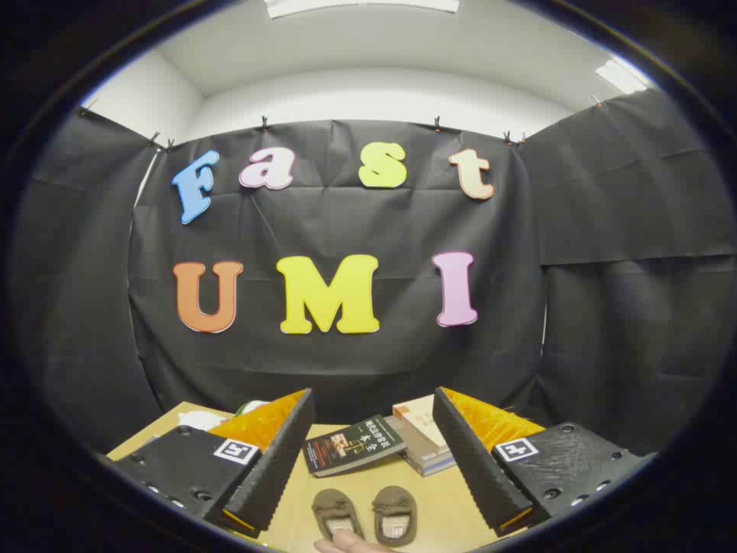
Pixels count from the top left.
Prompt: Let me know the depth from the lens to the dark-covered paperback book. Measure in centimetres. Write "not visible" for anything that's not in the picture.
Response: 49.8

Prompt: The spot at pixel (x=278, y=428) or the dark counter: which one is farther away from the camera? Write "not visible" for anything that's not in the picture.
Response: not visible

